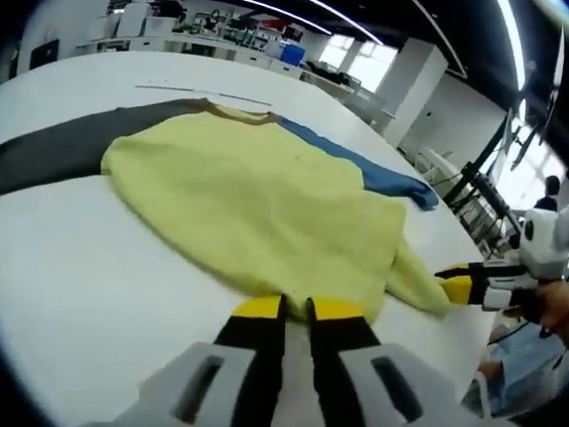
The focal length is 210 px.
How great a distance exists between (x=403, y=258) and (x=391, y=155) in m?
0.447

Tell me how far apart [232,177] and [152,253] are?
87 millimetres

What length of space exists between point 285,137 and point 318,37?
7.747 metres

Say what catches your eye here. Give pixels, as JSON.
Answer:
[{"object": "bench", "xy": [57, 264]}]

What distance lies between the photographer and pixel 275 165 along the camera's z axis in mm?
220

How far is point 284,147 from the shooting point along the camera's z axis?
26.7 centimetres

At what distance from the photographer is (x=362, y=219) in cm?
17.5

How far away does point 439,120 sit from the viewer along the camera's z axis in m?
3.477

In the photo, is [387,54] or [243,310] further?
[387,54]

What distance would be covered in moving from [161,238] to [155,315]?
0.170 ft

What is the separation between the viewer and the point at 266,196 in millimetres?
164

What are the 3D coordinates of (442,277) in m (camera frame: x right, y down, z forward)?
(0.188, 0.079, 0.190)

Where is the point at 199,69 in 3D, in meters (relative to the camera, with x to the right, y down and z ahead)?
(-0.254, -0.413, 0.463)

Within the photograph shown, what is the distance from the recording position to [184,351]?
3.27 inches

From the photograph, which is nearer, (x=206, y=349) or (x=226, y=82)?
(x=206, y=349)

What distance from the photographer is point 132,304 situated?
86 millimetres

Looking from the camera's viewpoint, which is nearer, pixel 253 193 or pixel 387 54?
pixel 253 193

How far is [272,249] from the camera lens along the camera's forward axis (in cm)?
14.3
